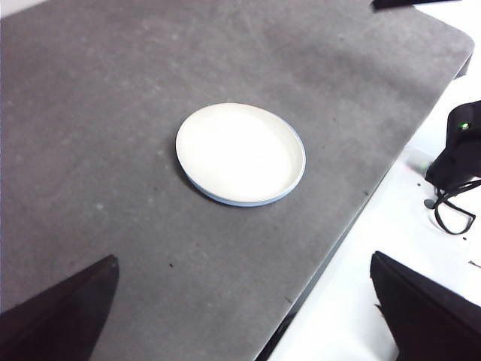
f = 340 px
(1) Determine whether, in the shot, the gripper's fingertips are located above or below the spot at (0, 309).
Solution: above
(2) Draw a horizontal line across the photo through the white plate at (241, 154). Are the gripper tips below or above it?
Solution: below
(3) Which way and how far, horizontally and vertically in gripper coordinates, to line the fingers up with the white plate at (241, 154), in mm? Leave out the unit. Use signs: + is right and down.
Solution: [-9, 84]
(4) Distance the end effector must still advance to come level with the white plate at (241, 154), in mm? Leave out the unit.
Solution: 433
